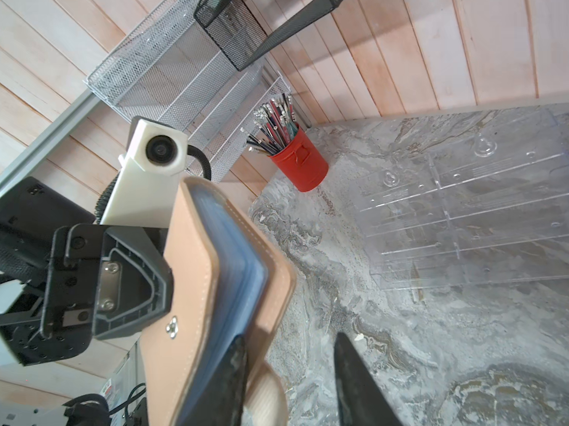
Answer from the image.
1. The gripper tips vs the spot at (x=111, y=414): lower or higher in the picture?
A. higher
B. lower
A
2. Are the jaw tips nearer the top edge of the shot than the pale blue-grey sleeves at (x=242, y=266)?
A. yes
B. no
B
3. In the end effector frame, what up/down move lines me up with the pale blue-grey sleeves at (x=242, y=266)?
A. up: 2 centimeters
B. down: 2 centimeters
A
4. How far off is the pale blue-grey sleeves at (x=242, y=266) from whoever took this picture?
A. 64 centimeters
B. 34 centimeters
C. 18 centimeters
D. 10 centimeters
D
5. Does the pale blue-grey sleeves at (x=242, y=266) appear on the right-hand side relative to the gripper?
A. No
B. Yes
A
